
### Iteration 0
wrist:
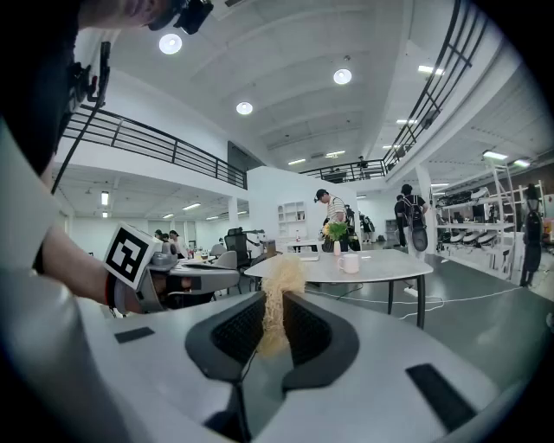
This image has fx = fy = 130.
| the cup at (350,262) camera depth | 2 ft |

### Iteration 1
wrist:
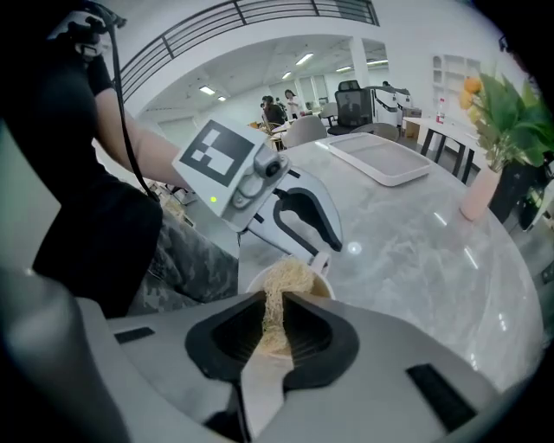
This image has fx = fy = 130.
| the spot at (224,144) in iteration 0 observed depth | 14 ft |
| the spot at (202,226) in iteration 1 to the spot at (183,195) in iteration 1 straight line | 5 ft |
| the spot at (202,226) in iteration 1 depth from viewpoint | 6 ft |
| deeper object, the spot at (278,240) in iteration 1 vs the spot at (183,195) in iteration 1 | the spot at (183,195) in iteration 1 |
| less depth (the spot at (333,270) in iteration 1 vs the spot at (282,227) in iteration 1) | the spot at (282,227) in iteration 1 |
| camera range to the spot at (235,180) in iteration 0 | 15 ft |
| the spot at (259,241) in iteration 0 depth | 13 ft |
